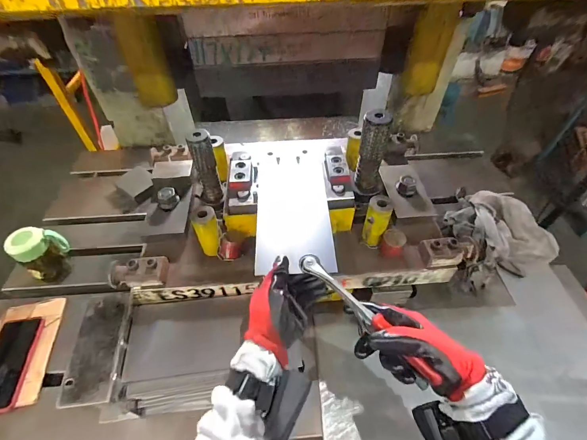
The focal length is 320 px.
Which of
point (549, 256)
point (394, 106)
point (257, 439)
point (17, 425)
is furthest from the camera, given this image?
point (394, 106)

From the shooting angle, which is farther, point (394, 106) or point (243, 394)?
point (394, 106)

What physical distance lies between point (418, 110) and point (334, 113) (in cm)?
93.0

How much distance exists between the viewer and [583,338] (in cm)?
60.5

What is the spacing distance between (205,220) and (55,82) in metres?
0.885

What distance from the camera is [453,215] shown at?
0.786m

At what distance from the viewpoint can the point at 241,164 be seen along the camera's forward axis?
60.0 cm

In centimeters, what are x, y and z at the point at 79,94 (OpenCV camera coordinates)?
(-74.0, -43.5, 109.0)

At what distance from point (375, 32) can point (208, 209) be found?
350 mm

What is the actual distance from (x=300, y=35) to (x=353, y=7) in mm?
60

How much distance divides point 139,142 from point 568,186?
2.500m

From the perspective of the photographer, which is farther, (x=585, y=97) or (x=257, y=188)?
(x=585, y=97)

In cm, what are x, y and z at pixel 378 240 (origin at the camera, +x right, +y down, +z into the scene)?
(15.4, 3.8, 57.4)

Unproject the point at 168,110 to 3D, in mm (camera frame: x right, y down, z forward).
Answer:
(-391, -343, 989)

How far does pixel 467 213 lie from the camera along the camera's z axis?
77.4 centimetres

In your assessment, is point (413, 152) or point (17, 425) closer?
point (17, 425)

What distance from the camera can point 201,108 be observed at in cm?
202.2

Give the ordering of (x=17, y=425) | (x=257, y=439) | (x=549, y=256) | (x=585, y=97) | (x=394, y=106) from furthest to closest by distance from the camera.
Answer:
(x=585, y=97), (x=394, y=106), (x=549, y=256), (x=17, y=425), (x=257, y=439)

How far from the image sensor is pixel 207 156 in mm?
538

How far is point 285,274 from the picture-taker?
44.0cm

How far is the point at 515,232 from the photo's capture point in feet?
2.429

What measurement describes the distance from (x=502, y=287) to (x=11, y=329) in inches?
39.64

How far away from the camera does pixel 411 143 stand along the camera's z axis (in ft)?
2.500
